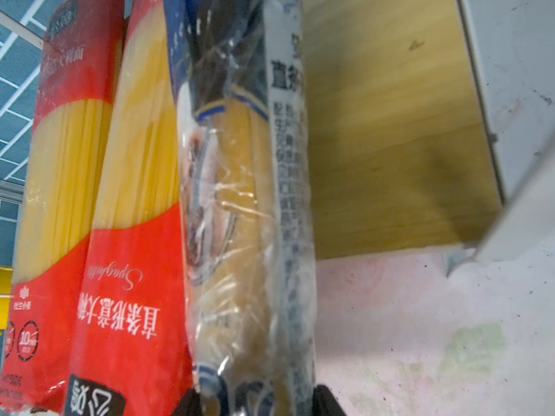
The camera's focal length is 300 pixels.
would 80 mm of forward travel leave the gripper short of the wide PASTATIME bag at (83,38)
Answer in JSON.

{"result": true}

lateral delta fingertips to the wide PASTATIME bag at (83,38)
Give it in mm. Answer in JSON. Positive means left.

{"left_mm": 118}

